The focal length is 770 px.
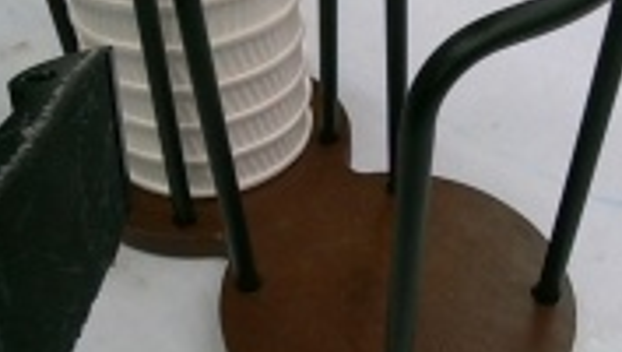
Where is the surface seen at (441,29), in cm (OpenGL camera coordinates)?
(6.3, 7.1, -36.5)

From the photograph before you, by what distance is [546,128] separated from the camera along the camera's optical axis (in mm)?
305

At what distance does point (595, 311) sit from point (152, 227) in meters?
0.146

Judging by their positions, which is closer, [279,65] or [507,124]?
[279,65]

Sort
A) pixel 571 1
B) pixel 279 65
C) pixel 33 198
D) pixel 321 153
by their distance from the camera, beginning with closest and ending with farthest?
pixel 33 198, pixel 571 1, pixel 279 65, pixel 321 153

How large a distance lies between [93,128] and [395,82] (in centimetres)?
14.8

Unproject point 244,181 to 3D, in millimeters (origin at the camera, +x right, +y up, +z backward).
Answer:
(-23, -2, -269)

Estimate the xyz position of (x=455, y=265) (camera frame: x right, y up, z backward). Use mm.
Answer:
(45, -28, -238)

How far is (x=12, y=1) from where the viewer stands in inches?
16.14

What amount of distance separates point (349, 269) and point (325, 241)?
14 millimetres

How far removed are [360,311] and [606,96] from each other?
0.314ft

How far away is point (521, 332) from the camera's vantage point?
8.58 inches

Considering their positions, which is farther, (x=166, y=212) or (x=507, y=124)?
(x=507, y=124)

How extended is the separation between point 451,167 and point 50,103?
8.67 inches

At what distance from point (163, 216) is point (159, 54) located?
2.70 inches

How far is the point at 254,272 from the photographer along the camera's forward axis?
0.232m

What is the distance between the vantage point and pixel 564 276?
0.717 feet

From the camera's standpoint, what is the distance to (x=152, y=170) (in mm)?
264

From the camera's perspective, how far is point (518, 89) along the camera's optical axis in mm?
326

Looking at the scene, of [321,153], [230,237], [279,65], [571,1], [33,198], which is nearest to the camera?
[33,198]

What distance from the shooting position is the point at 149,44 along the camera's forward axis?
0.699ft

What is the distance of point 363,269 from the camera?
0.241 meters

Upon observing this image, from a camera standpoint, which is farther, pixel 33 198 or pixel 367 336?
pixel 367 336
